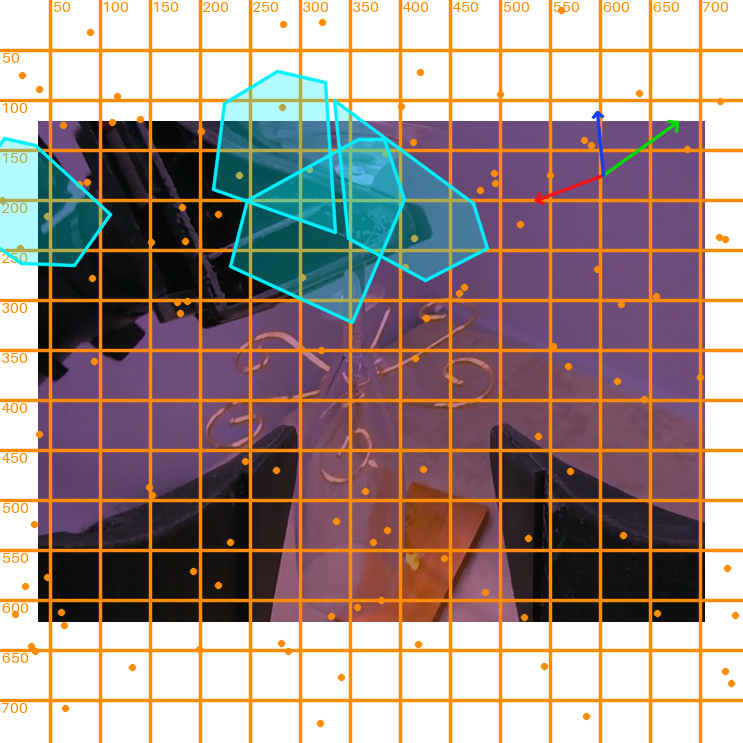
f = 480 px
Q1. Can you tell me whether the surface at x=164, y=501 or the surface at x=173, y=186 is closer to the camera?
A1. The surface at x=164, y=501.

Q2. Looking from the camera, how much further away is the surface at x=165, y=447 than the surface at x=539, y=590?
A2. 29.2 inches.

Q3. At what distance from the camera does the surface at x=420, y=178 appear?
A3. 35.9 inches.

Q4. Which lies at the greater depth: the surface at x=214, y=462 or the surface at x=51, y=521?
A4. The surface at x=214, y=462.

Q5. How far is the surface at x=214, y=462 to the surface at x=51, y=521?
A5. 10.4 inches.

